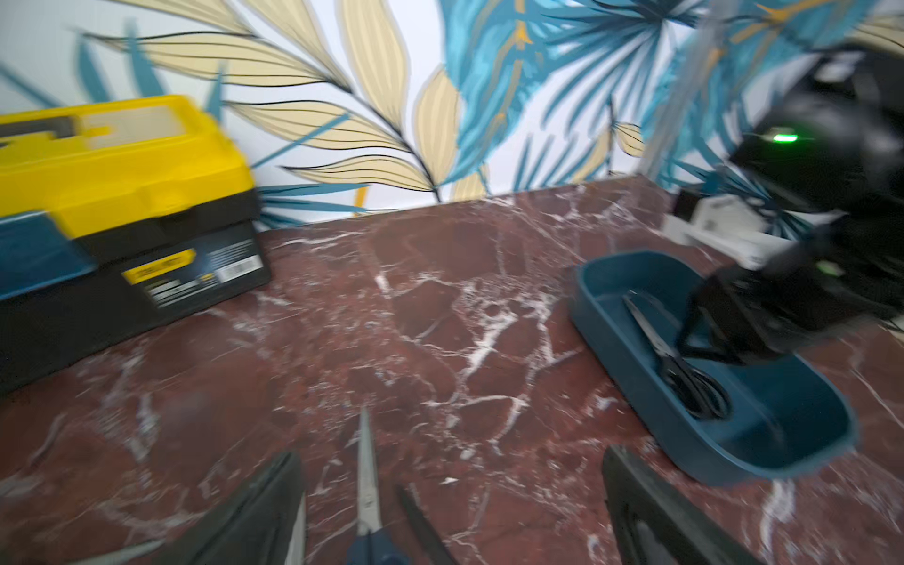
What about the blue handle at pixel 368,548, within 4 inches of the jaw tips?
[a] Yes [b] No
[b]
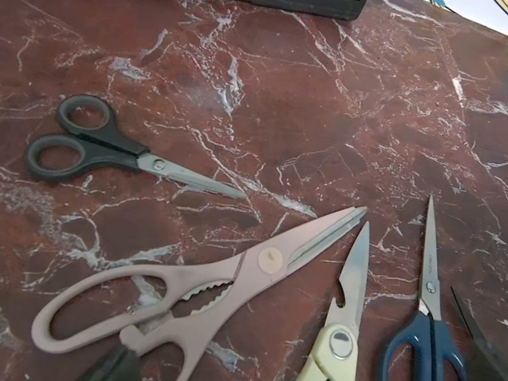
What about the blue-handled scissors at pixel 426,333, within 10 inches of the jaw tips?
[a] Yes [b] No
[a]
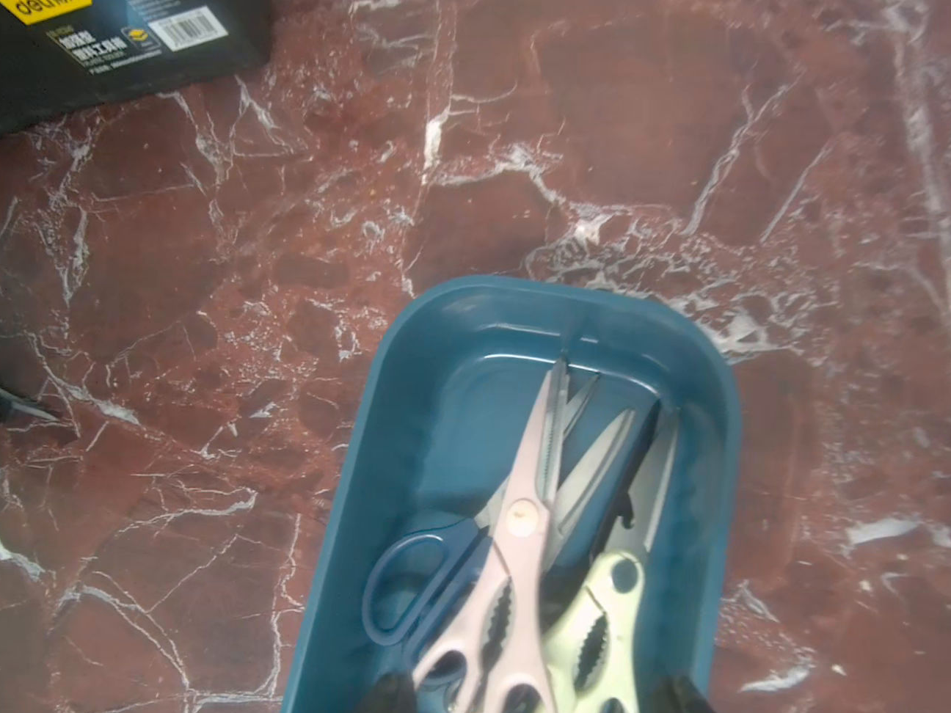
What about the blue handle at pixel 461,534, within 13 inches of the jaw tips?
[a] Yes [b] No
[a]
